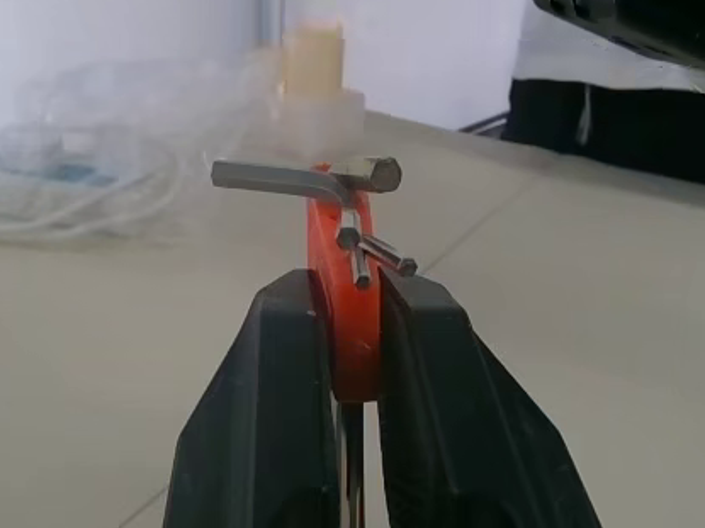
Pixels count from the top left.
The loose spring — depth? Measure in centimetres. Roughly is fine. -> Loose spring not visible.
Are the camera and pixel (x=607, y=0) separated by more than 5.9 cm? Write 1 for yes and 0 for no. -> 1
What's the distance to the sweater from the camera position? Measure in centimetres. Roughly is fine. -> Sweater not visible.
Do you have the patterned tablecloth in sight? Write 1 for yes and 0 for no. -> 0
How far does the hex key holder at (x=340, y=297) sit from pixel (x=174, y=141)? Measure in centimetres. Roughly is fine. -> 49
